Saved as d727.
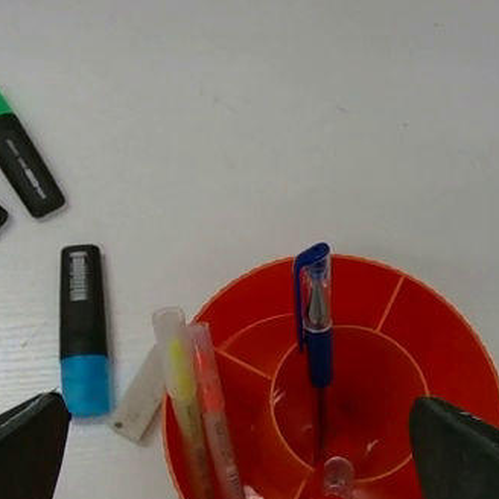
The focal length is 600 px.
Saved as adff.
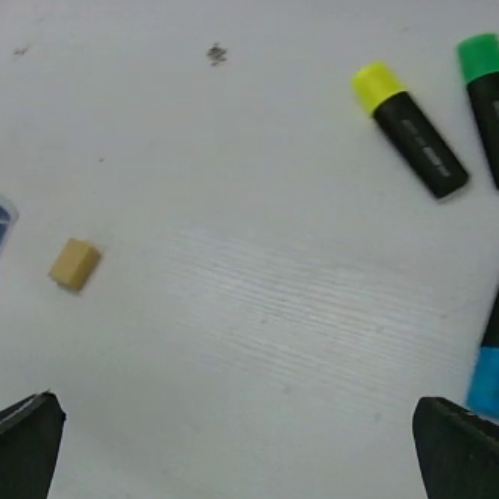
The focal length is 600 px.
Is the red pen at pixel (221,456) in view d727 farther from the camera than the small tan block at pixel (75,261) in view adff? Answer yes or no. no
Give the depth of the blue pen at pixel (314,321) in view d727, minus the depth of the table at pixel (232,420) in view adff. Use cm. -13.2 centimeters
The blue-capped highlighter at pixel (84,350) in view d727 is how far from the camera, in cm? 33.6 centimeters
